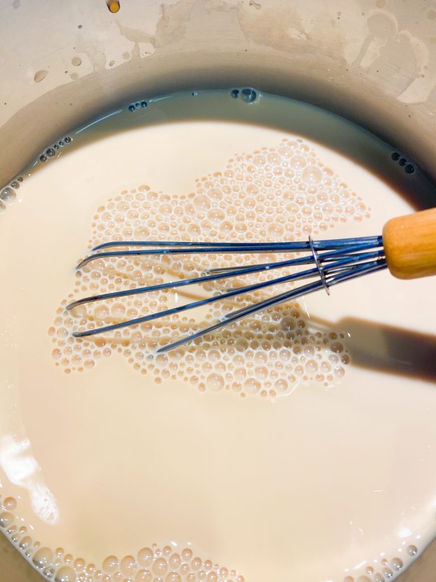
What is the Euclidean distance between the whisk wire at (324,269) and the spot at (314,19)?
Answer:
13.2 cm
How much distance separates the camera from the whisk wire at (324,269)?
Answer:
24.6 cm
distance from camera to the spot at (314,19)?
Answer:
31.0 cm
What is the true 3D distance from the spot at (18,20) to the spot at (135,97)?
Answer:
7.0 cm
